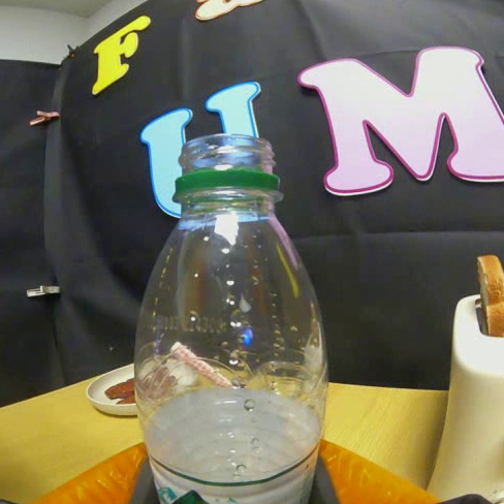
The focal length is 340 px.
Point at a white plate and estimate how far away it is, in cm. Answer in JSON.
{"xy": [115, 376], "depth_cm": 61.9}
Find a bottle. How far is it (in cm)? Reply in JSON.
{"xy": [229, 333], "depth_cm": 9.1}
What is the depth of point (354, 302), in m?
0.506
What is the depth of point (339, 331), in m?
0.531
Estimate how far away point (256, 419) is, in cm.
9.1
